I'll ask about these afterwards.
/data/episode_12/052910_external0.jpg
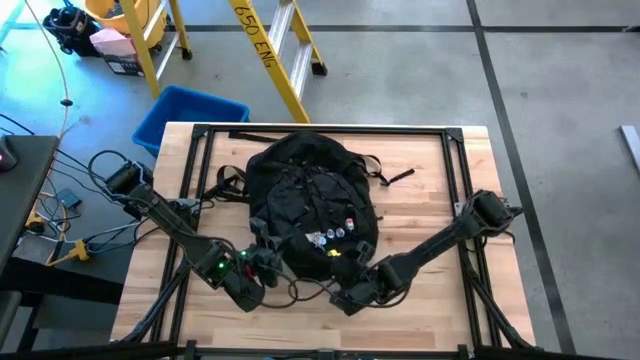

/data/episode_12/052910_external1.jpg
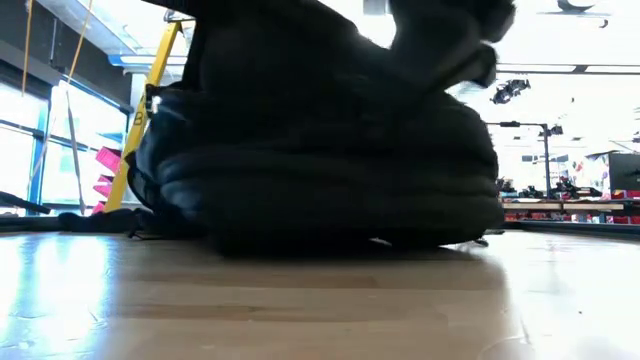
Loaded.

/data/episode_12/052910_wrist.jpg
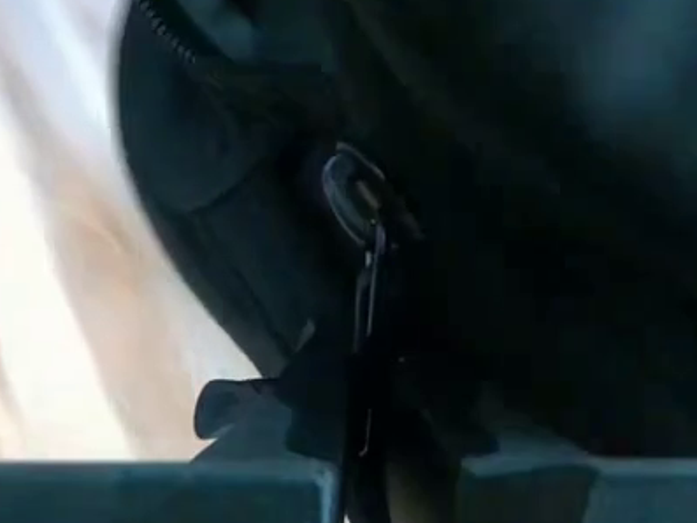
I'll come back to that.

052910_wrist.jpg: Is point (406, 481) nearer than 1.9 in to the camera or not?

no

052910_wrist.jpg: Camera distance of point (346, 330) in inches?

3.8 in

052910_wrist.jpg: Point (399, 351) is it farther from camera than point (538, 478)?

yes

